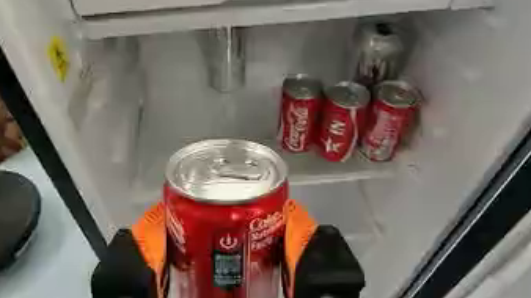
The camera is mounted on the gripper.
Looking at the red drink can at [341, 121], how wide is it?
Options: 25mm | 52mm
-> 52mm
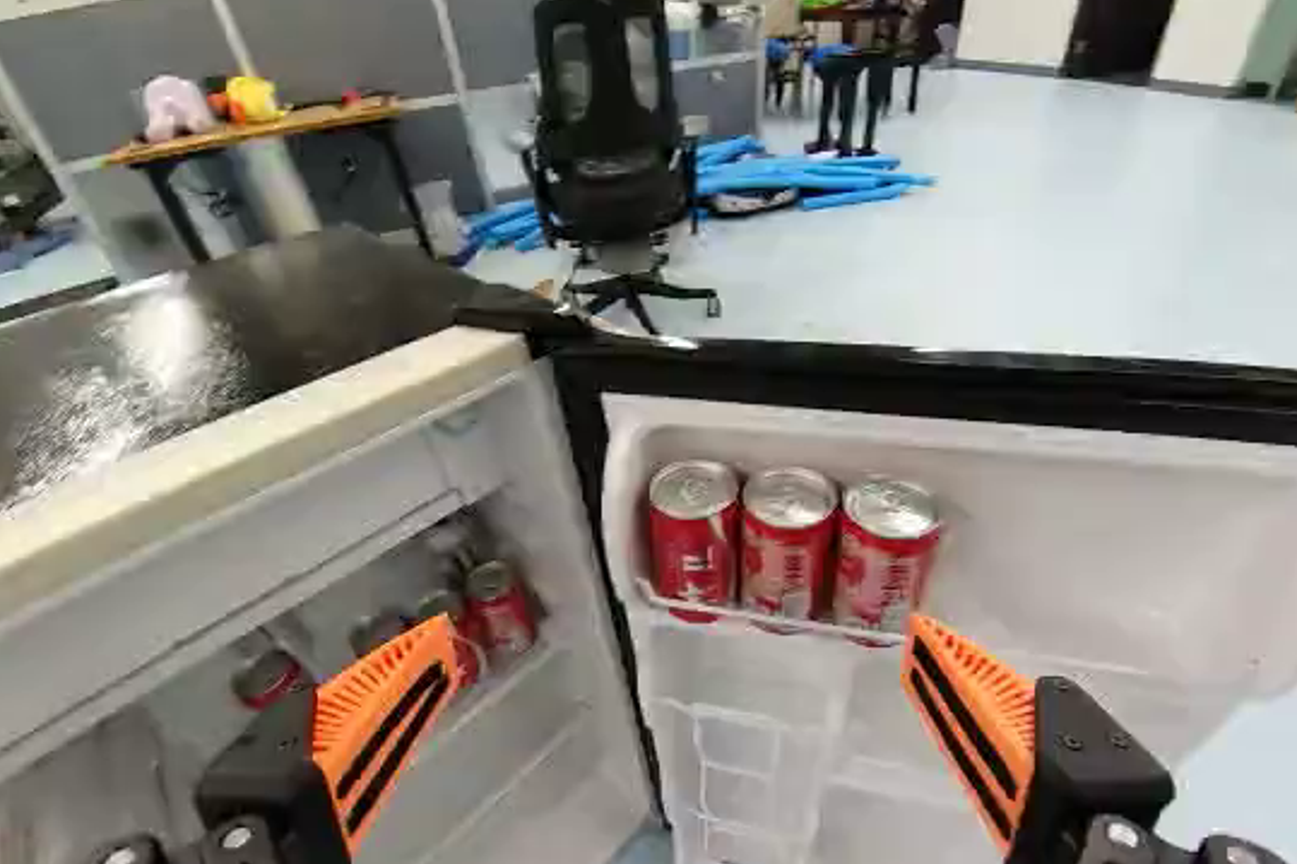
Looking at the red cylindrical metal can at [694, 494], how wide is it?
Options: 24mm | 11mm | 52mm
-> 52mm
